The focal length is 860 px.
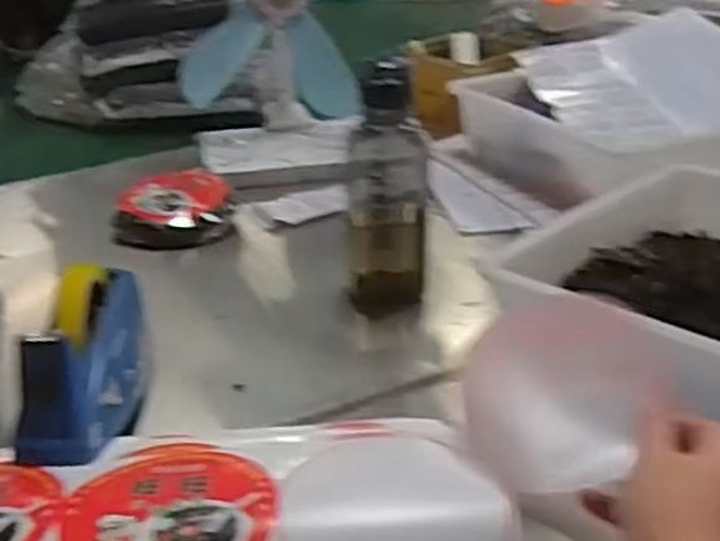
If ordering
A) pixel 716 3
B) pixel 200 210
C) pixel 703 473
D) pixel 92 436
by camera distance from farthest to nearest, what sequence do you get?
pixel 716 3, pixel 200 210, pixel 92 436, pixel 703 473

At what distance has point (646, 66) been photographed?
1.386 m

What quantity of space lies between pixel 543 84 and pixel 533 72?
0.136ft

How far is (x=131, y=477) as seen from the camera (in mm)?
598

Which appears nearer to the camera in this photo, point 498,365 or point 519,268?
point 498,365

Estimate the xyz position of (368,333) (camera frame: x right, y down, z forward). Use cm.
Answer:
(0.8, 6.8, 93.6)

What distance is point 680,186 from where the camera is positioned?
3.293 feet

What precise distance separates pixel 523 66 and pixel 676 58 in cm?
21.7

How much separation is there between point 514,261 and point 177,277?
42.5cm

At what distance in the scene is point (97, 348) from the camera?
0.688m

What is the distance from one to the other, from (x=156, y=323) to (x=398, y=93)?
1.333 feet

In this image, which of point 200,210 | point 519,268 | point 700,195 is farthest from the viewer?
point 200,210

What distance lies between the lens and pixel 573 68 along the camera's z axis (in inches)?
54.31

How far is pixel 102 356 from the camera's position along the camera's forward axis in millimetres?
685

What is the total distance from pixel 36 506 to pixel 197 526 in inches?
4.69

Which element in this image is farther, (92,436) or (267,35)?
(267,35)

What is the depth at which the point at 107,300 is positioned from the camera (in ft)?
2.434

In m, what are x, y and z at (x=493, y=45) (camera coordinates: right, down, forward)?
(0.241, -0.414, 1.641)

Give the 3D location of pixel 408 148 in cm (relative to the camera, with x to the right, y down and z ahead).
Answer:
(4.9, -12.9, 92.6)

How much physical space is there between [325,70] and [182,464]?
93.5 cm

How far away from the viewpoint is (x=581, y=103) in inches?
52.09

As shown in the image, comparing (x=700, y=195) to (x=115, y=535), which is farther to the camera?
(x=700, y=195)

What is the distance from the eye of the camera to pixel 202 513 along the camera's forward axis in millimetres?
553
